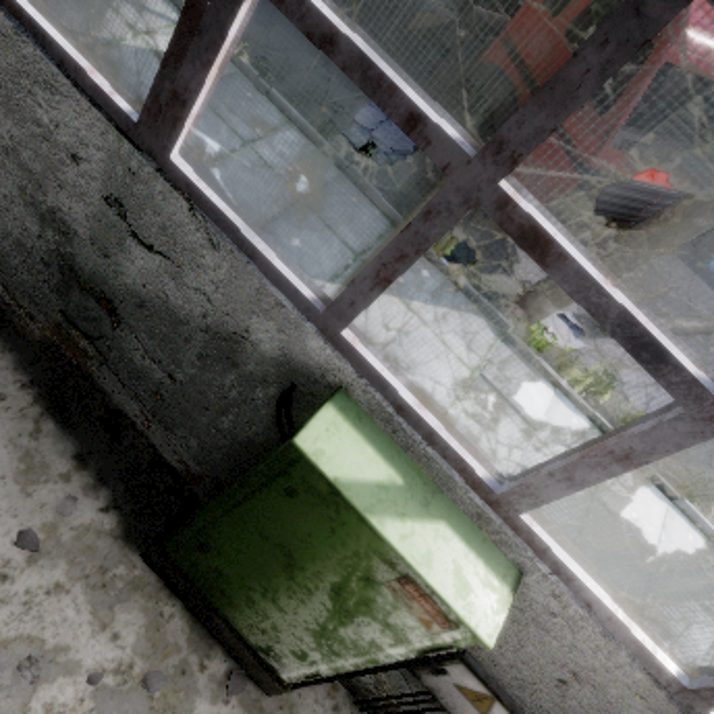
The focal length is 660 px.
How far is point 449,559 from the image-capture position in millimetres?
3471

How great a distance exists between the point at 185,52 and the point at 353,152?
21.2 ft

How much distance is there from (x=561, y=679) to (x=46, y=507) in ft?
11.8

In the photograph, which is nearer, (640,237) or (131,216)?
(131,216)

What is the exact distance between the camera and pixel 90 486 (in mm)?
5048

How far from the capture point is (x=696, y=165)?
8.25 metres

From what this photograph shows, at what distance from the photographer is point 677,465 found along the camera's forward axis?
9716mm

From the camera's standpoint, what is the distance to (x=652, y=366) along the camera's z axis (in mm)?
2761

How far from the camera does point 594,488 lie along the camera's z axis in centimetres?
854

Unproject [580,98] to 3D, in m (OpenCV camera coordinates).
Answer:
(0.75, -0.89, 2.33)

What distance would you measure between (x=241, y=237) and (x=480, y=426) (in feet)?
16.7

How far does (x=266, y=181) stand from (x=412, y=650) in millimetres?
5761

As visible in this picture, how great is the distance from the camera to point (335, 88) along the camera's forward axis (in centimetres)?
970

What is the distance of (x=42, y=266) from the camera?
4.52 metres

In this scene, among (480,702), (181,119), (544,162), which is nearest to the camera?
(181,119)

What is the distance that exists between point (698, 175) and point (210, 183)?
693 centimetres

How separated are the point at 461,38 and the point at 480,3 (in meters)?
1.29

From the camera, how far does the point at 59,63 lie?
11.2 ft

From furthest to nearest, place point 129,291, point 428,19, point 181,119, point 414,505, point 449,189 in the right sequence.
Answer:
point 428,19 → point 129,291 → point 414,505 → point 181,119 → point 449,189

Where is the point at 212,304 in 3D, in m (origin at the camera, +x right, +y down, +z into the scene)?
(-0.86, -0.32, 3.80)

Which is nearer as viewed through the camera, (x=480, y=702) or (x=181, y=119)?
(x=181, y=119)

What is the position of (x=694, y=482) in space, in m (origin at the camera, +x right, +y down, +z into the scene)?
(4.22, 1.55, 9.25)

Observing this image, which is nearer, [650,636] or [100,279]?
[650,636]
